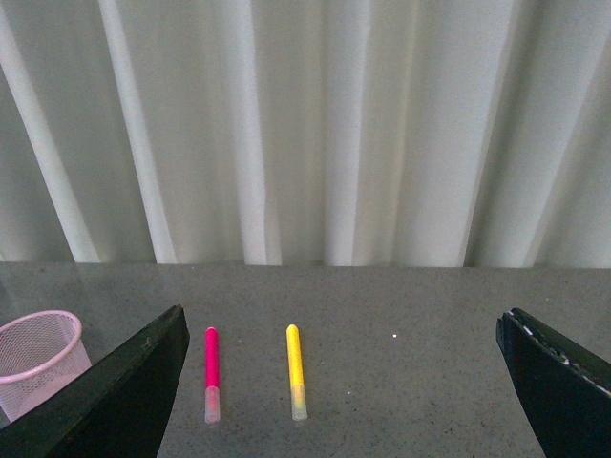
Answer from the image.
What move in the plane normal to the approach direction makes the tool tip face the pink pen at <213, 376> head-on? No need to be exact.
left 11cm / down 29cm
How much farther forward along the approach axis is the yellow marker at <296, 371> than the fingertips? No need to be exact.
22cm
How far must I push the gripper forward so the fingertips line up with the pink pen at <213, 376>? No need to be exact.
22cm
With respect to the gripper, is the yellow marker at <296, 371> located on the left or on the right?
left
Up or down, and how much, to bring the fingers in line with the yellow marker at <296, 371> in the wrist camera picture? No need to be exact.
down 29cm
